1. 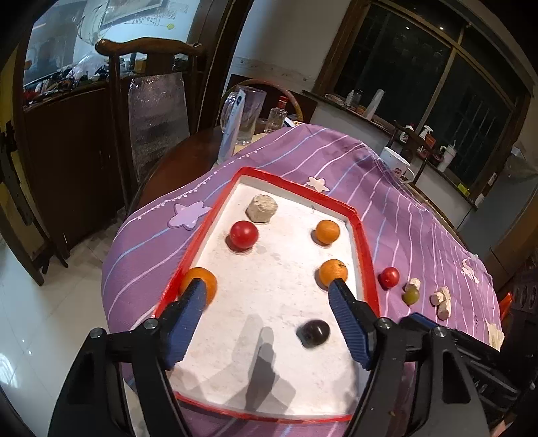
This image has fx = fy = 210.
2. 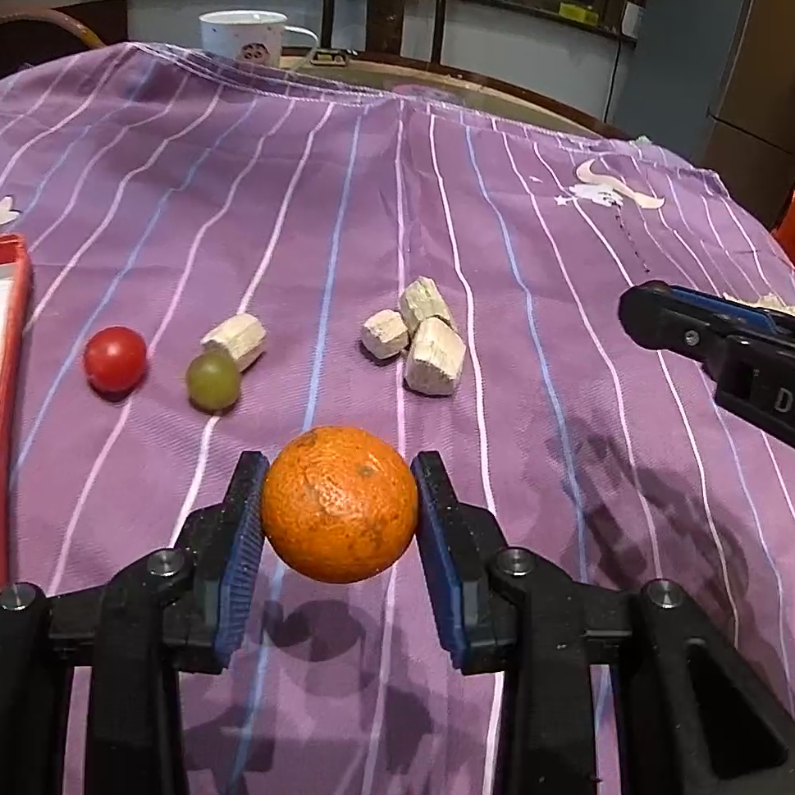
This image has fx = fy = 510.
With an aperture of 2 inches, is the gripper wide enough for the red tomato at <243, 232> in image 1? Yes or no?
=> yes
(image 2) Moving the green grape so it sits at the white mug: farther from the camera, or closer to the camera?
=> farther
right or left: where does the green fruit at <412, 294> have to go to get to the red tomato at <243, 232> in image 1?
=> left
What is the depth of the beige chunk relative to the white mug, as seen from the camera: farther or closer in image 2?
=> closer
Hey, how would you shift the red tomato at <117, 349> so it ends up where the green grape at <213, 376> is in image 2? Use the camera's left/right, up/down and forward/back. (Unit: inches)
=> right 1.9 / down 0.4 / back 0.1
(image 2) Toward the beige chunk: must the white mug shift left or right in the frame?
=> right
